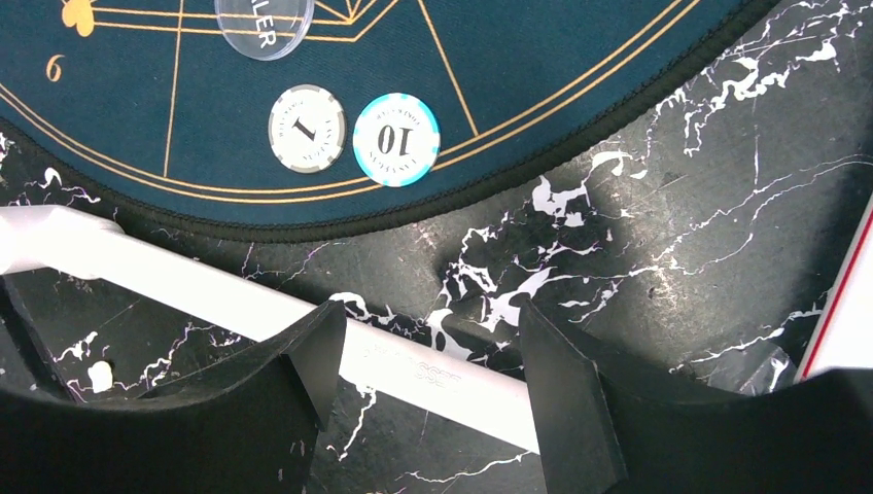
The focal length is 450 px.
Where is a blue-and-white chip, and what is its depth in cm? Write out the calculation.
Position in the image: (395, 139)
Opposite edges: (364, 108), (427, 171)
Apparent size = √((427 - 364)² + (171 - 108)²) = 89 px
True size ≈ 4.0 cm
Distance from the camera = focal length · true size / apparent size = 450 · 4.0 / 89 = 20.2 cm
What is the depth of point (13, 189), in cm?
27.3
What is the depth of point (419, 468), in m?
0.222
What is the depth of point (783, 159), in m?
0.164
